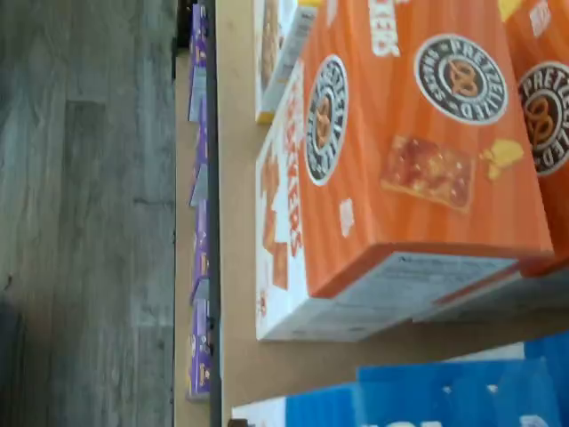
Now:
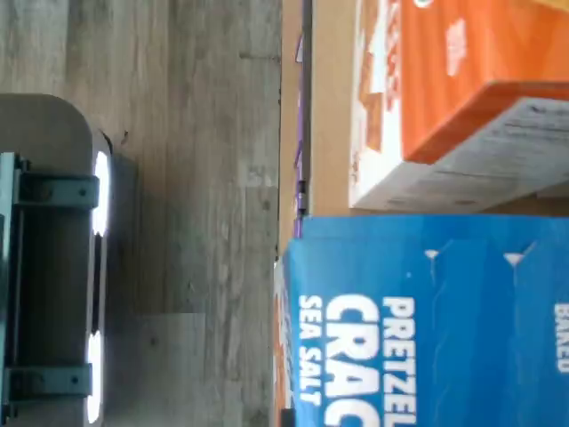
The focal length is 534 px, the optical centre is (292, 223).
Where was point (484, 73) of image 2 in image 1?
[369, 237]
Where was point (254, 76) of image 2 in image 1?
[148, 220]
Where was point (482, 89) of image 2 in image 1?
[368, 248]
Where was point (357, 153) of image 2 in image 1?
[264, 291]
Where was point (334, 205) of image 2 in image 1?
[242, 336]
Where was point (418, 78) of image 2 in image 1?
[318, 235]
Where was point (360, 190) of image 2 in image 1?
[268, 323]
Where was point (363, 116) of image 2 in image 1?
[269, 259]
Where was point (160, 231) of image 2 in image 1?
[43, 382]
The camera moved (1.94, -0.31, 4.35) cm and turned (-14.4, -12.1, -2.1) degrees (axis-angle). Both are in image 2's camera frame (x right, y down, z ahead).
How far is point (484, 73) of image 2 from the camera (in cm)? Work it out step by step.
Match in image 1: (369, 237)
Lens distortion: small
With the camera's turn undone = (369, 237) rotated by (14.4, 12.1, 2.1) degrees = (496, 102)
Parallax in y = 102 - 73 = 29 px
Pixels from centre = 102 - 223 = -121 px
Depth = (focal length * move down - pixels from centre * move ahead) / parallax = (534 * (-0.31) - (-121) * 4.35) / 29 = (-165.54 - (-526.35)) / 29 = 360.81 / 29 = 12.4 cm
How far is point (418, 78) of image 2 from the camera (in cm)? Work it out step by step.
Match in image 1: (318, 235)
Lens distortion: small
With the camera's turn undone = (318, 235) rotated by (14.4, 12.1, 2.1) degrees = (439, 99)
Parallax in x = 439 - 418 = 21 px
Pixels from centre = 439 - 292 = 147 px
Depth = (focal length * move right - pixels from centre * move ahead) / parallax = (534 * 1.94 - 147 * 4.35) / 21 = (1035.96 - 639.45) / 21 = 396.51 / 21 = 18.9 cm
